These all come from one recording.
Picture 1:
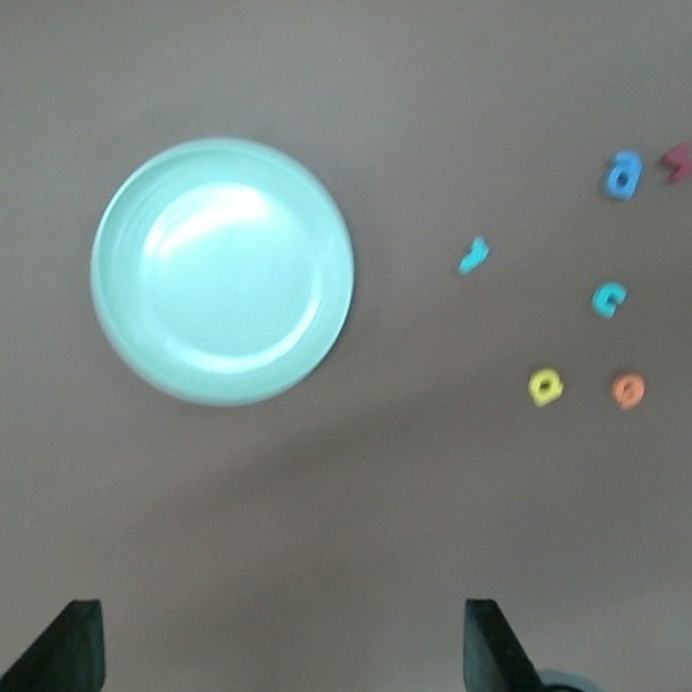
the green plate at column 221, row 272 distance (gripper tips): 36.0 cm.
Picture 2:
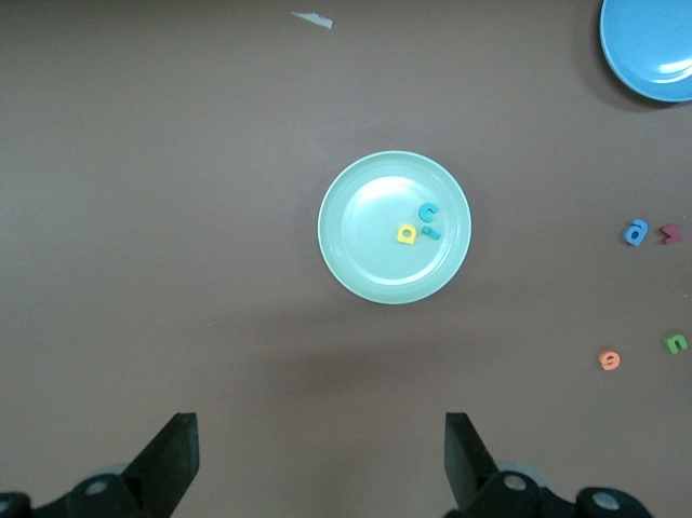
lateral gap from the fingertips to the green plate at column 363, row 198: Right 2.9 cm.
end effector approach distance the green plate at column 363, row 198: 39.9 cm.
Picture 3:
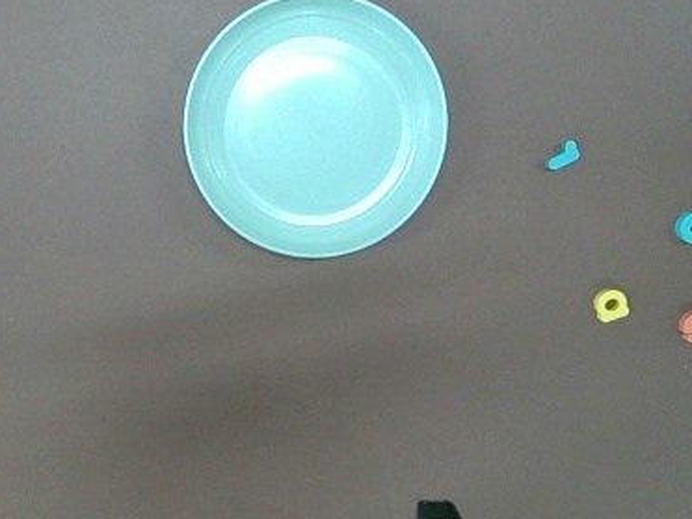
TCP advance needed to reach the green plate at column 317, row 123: 40.3 cm.
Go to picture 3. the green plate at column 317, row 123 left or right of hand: Right.
